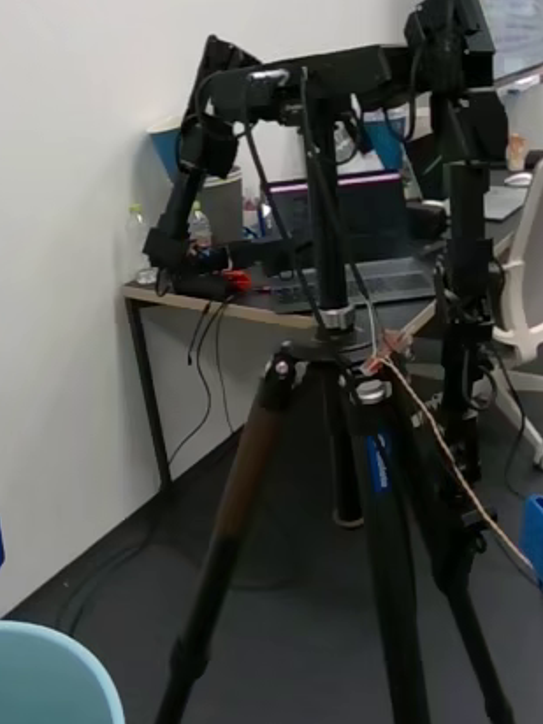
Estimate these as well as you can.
Query: Need the farther of the spot at pixel (399, 11) and the spot at pixel (160, 396) from the camera. Format: JSON
Result: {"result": "spot at pixel (399, 11)"}
Query: Does the spot at pixel (350, 18) or the spot at pixel (146, 579) sit farther from the camera? Format: JSON
Result: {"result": "spot at pixel (350, 18)"}
Query: How far away does the spot at pixel (162, 382) sit from the point where this was shot? I need it in metres. A rough figure will do. Format: JSON
Result: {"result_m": 2.0}
Query: What depth does the camera see the spot at pixel (492, 649) at? I need it in metres. A rough figure will do. Format: JSON
Result: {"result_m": 1.5}
Query: In this photo, does the spot at pixel (278, 594) lie less than 1 meter from the point the shot was taken from? Format: JSON
Result: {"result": false}
